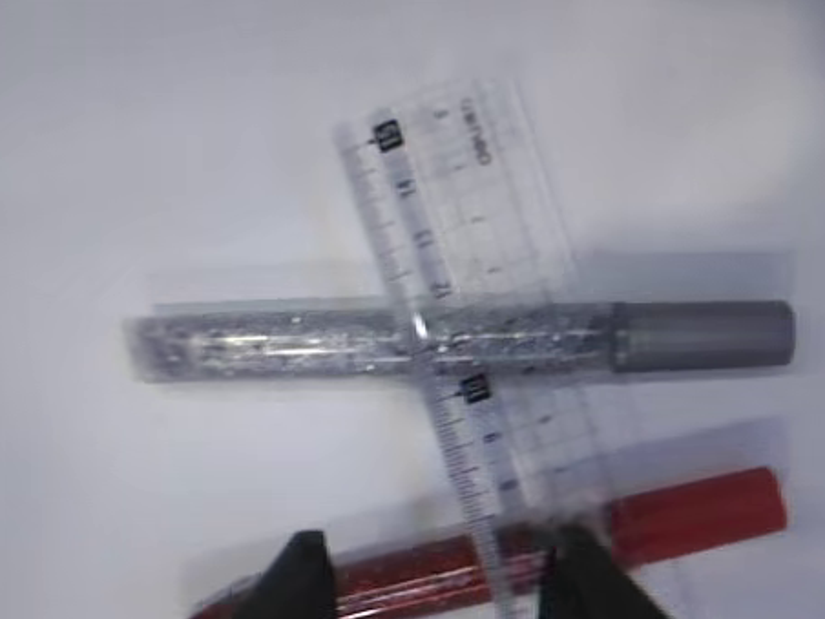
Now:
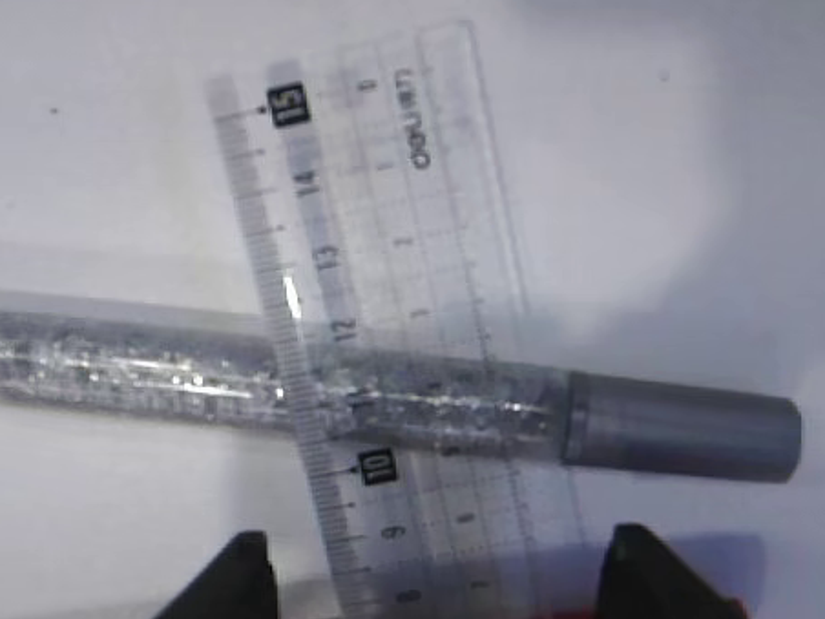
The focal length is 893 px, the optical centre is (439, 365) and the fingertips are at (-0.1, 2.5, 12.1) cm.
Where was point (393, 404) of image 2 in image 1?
[482, 341]
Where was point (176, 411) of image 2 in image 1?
[327, 368]
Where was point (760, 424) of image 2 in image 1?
[761, 325]
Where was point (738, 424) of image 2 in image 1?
[744, 321]
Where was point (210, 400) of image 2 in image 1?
[351, 357]
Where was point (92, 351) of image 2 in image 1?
[264, 333]
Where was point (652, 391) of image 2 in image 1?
[676, 306]
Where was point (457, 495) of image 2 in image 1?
[537, 403]
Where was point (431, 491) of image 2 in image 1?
[518, 402]
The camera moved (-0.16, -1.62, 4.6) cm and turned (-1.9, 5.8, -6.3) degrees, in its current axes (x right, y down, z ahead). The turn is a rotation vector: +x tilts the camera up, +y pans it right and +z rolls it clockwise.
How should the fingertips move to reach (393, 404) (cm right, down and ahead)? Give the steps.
Same point in image 1: (482, 341)
Lens distortion: small
With the camera's turn undone = (482, 341) rotated by (1.9, -5.8, 6.3) degrees = (396, 311)
Shift in y = 311 - 404 = -93 px
Pixels from centre = 311 - 365 = -54 px
Depth = (focal length · move down - pixels from centre · move ahead) / shift = (893 · (-1.62) - (-54) · 4.6) / (-93) = (-1446.66 - (-248.4)) / (-93) = -1198.26 / (-93) = 12.9 cm
Right of the camera = (x - centre x) · depth / focal length = (393 - 439) · 12.9 / 893 = -0.7 cm
Down from the camera = (y - centre y) · depth / focal length = (404 - 365) · 12.9 / 893 = 0.6 cm
From the fingertips = (right, down, depth) - fingertips = (-0.7, 0.6, 12.9) - (-0.1, 2.5, 12.1) = (-0.6, -1.9, 0.8) cm
Would the fingertips close on that exact spot? no
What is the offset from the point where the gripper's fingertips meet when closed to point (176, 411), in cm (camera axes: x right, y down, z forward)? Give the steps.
Same point in image 1: (327, 368)
Lens distortion: small
With the camera's turn undone = (327, 368) rotated by (1.9, -5.8, 6.3) degrees = (236, 321)
Shift in y = 321 - 411 = -90 px
Pixels from centre = 321 - 365 = -44 px
Depth = (focal length · move down - pixels from centre · move ahead) / shift = (893 · (-1.62) - (-44) · 4.6) / (-90) = (-1446.66 - (-202.4)) / (-90) = -1244.26 / (-90) = 13.8 cm
Right of the camera = (x - centre x) · depth / focal length = (176 - 439) · 13.8 / 893 = -4.1 cm
Down from the camera = (y - centre y) · depth / focal length = (411 - 365) · 13.8 / 893 = 0.7 cm
From the fingertips = (right, down, depth) - fingertips = (-4.1, 0.7, 13.8) - (-0.1, 2.5, 12.1) = (-4.0, -1.8, 1.7) cm
Would the fingertips close on that exact spot? no
